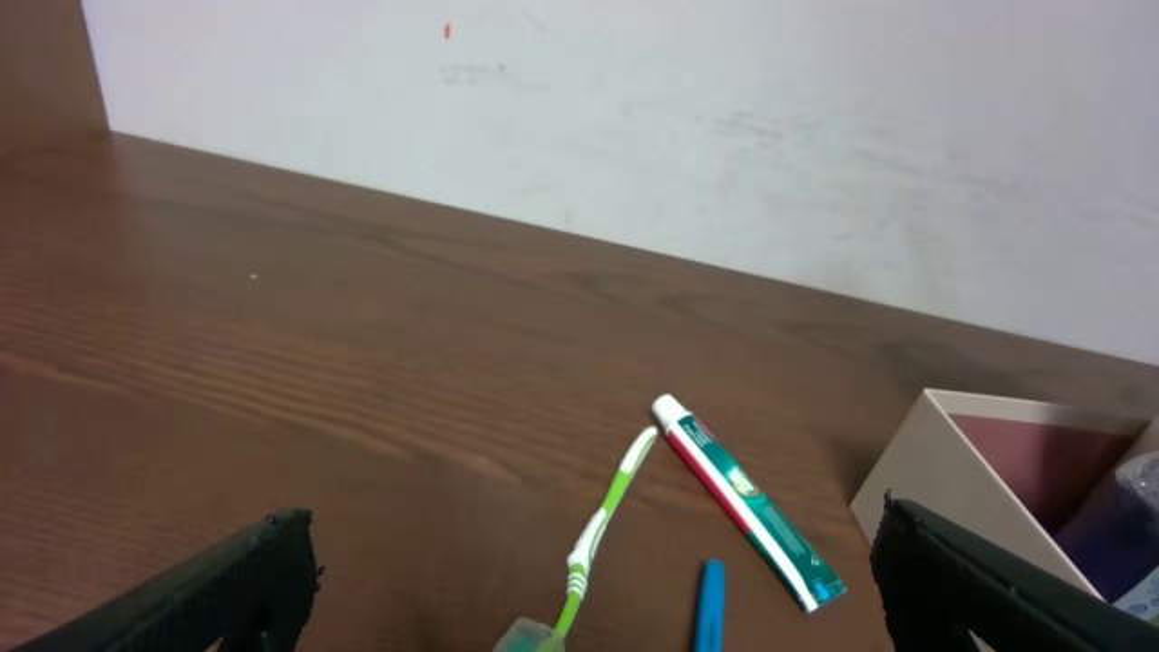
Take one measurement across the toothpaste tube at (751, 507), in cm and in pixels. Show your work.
Real span ≈ 14.4 cm
Opposite edges: (662, 397), (829, 603)
Span in pixels = sqrt((829 - 662)^2 + (603 - 397)^2) = 265 px
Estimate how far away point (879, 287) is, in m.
0.61
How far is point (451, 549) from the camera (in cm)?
27.7
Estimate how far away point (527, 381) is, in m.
0.40
